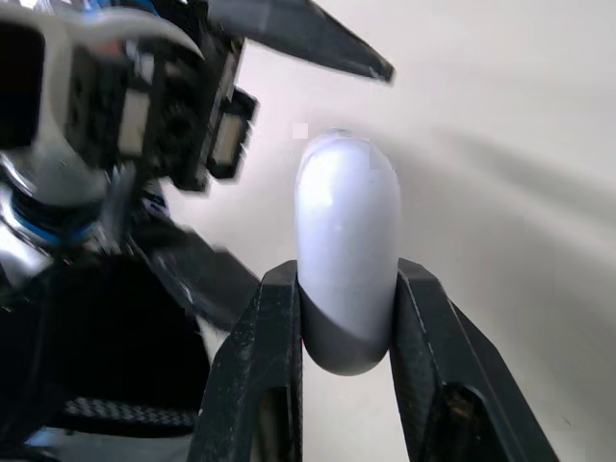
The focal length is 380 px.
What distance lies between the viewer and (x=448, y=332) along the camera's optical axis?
0.209 ft

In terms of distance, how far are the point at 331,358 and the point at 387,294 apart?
0.017 meters

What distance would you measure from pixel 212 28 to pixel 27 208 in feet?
0.480

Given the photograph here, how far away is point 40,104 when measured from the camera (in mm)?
123

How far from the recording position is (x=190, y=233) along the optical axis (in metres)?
0.147

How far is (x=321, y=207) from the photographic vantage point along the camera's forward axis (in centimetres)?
7.0

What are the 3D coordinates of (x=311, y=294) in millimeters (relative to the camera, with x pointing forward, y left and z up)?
(74, -1, -12)

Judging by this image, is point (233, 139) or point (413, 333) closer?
point (413, 333)

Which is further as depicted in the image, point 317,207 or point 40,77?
point 40,77

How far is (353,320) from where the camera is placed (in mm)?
72

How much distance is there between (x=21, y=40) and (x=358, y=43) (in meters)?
0.101

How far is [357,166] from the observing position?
2.78 inches

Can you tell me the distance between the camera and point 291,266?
8.5 cm

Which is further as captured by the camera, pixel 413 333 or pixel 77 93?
pixel 77 93

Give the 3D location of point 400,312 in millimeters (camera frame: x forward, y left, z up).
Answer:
(76, -19, -16)

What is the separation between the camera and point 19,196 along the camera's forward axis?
177 millimetres

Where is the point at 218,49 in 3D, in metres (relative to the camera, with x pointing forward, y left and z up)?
(0.127, 0.030, 0.063)

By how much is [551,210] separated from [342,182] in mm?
159

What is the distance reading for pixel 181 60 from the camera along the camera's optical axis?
0.126 m

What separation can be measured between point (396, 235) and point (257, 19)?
80 mm

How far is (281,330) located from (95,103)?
0.333ft

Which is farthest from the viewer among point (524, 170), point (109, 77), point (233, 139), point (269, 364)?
point (524, 170)

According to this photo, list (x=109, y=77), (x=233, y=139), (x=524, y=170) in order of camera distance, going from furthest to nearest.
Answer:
(x=524, y=170)
(x=233, y=139)
(x=109, y=77)
